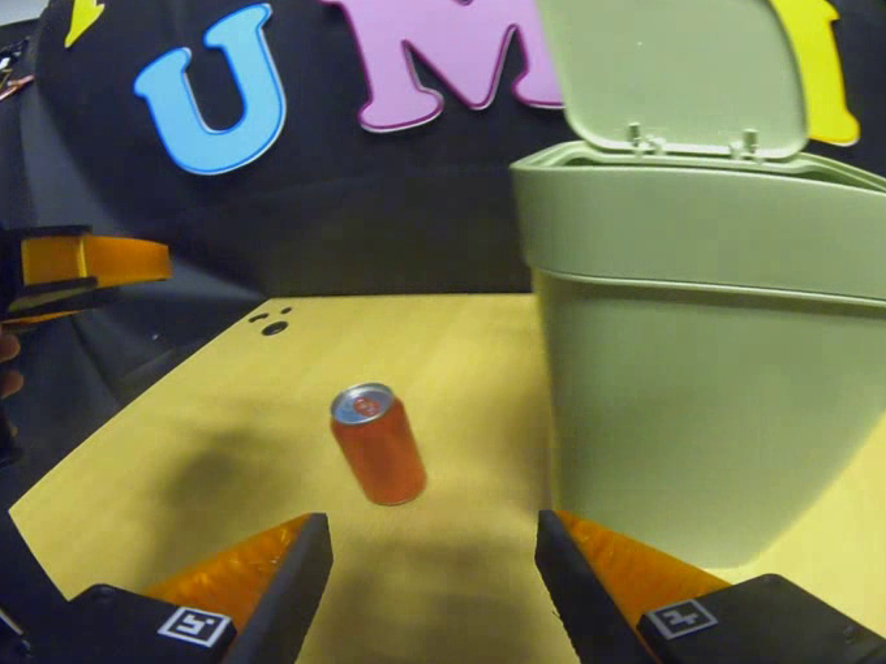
Q1. Would the can go between two walls 0.027 meters apart?
A1. No

Q2. Could you work out the distance between the can at (370,419) and the green bin at (735,259)? Answer in a sentence.
A2. In the real scene, the can at (370,419) and the green bin at (735,259) are separated by 0.260 meters, point to point.

Q3. Which is farther from the spot the photo was taken from, the green bin or the can? Answer in a sentence.
A3. Comparing the green bin with the can, the object at greater depth is the can.

